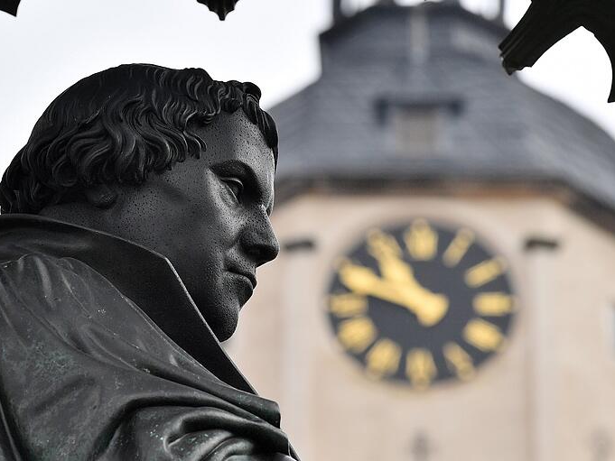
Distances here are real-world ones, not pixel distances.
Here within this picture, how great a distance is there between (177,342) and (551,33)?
924 mm

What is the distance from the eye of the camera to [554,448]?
44098 millimetres

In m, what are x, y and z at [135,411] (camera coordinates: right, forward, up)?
(-0.18, 3.66, -0.19)

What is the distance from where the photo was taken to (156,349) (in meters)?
3.82

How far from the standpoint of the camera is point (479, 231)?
44.9 metres

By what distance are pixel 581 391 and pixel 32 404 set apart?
136 feet

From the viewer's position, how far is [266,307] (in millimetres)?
45380

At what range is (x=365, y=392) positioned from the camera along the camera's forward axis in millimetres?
43738

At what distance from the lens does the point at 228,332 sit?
4111mm

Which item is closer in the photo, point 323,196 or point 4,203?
point 4,203

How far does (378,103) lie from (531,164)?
2.75m

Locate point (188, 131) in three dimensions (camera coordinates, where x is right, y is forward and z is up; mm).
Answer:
(-141, 4090, 118)

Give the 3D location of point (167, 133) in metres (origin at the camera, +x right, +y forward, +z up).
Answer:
(-0.17, 4.07, 0.12)

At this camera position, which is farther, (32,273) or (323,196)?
(323,196)

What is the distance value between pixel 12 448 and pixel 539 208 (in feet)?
134

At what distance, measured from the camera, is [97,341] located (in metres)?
3.80

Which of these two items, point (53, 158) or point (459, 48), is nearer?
point (53, 158)

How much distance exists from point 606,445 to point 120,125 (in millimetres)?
40514

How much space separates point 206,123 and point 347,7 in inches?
1750

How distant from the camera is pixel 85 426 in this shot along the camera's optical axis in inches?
143

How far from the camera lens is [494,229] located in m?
44.6
